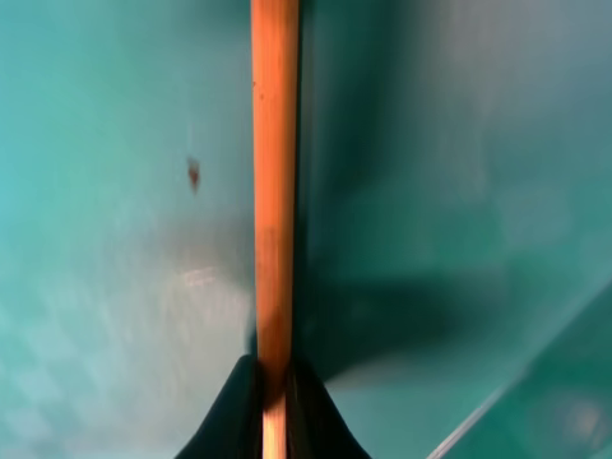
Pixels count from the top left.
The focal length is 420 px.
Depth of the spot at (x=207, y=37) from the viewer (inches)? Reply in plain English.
Relative to the camera, the spot at (x=207, y=37) sits at a depth of 2.7 inches.
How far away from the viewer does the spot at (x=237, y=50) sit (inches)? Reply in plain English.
Seen from the camera, the spot at (x=237, y=50) lies at a depth of 2.7 inches.
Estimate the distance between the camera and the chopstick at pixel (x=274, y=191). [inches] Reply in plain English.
From the lens, the chopstick at pixel (x=274, y=191) is about 3.0 inches away.
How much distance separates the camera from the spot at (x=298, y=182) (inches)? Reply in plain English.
The distance from the camera to the spot at (x=298, y=182) comes out to 3.0 inches.
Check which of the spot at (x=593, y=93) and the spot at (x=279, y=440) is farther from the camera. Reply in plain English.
As for the spot at (x=593, y=93) and the spot at (x=279, y=440), the farther away is the spot at (x=279, y=440).
